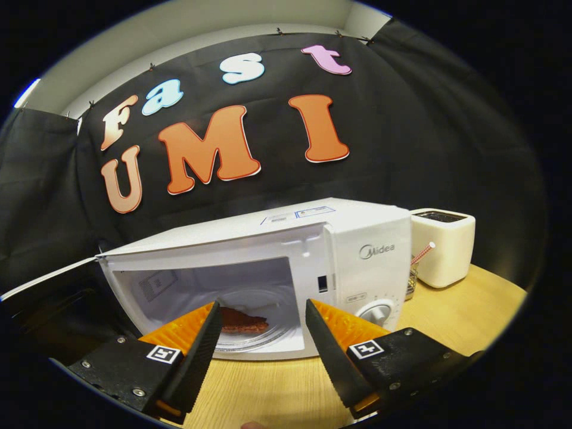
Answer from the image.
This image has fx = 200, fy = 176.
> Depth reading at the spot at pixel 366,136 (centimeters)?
about 56.9 cm
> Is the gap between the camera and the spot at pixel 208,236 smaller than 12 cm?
no
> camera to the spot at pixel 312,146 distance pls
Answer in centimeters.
about 57.0 cm
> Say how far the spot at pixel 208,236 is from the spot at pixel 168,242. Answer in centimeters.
about 5.3 cm
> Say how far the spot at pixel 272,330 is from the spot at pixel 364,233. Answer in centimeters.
about 23.5 cm
